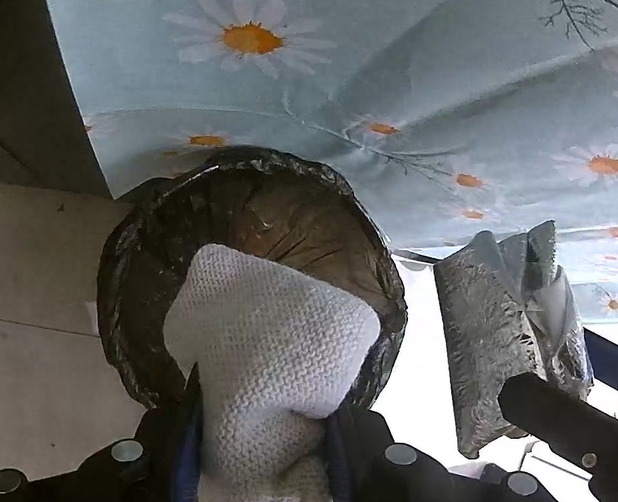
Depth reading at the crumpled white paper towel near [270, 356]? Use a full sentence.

The crumpled white paper towel near [270, 356] appears at a camera distance of 0.092 metres.

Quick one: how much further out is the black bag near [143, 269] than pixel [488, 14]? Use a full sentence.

The depth offset of the black bag near [143, 269] relative to pixel [488, 14] is 0.181 metres.

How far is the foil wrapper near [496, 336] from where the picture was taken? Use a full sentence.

Looking through the camera, the foil wrapper near [496, 336] is about 0.132 metres away.

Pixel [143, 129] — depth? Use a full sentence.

Measured from the camera, pixel [143, 129] is 0.239 metres away.

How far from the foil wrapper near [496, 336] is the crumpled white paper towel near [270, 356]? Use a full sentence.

The distance of the crumpled white paper towel near [270, 356] from the foil wrapper near [496, 336] is about 0.086 metres.

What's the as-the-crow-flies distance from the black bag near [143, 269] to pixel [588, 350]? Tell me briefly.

Straight-line distance, the black bag near [143, 269] to pixel [588, 350]: 0.283 metres.

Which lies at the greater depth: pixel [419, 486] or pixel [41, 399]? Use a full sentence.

Of pixel [419, 486] and pixel [41, 399], the more distant from the viewpoint is pixel [41, 399].

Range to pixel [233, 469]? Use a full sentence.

The distance from the camera to pixel [233, 469] comes out to 0.083 metres.

